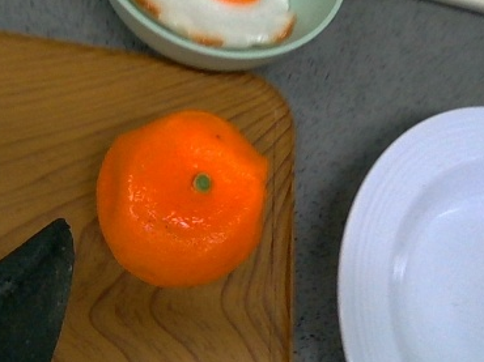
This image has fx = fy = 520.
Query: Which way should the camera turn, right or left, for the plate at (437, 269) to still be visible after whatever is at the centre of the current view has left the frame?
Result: right
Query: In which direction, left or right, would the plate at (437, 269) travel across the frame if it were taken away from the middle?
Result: right
